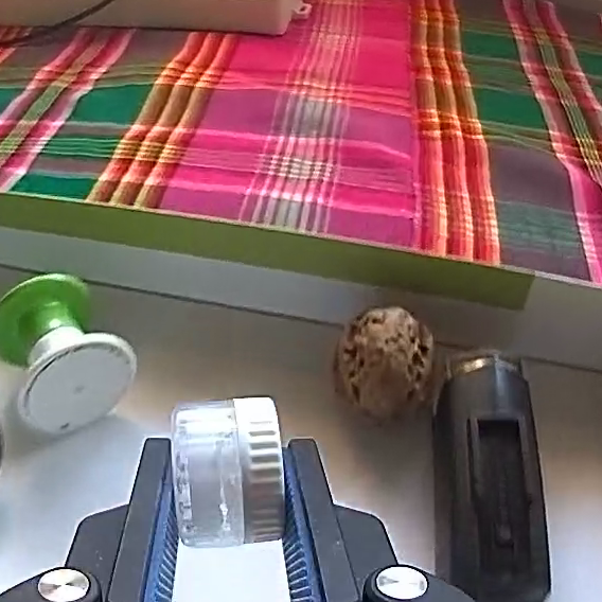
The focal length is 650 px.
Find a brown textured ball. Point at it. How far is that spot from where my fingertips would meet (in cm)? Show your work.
Where the fingertips would meet: at (226, 475), depth ≈ 12.9 cm
Brown textured ball: at (386, 364), depth ≈ 15.8 cm
Forward = object depth − fingertip depth = 15.8 − 12.9 = 2.9 cm
Right of the fingertips ≈ 4.0 cm
Down from the fingertips ≈ -2.0 cm
Distance = √(forward² + right² + down²) = √(2.9² + 4.0² + (-2.0)²) = 5.3 cm
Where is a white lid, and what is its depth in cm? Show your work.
Pixel: (264, 470)
Opposite edges: (255, 398), (266, 540)
Apparent span = √((266 − 255)² + (540 − 398)²) = 142 px
True span ≈ 2.5 cm
Depth = focal length × true span / apparent span = 650 × 2.5 / 142 = 11.4 cm
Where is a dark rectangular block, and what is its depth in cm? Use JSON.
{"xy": [492, 496], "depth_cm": 13.7}
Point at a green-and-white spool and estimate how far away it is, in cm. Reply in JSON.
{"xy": [63, 348], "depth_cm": 15.7}
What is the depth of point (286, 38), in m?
0.35
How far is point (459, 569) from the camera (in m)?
0.13
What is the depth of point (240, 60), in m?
0.33
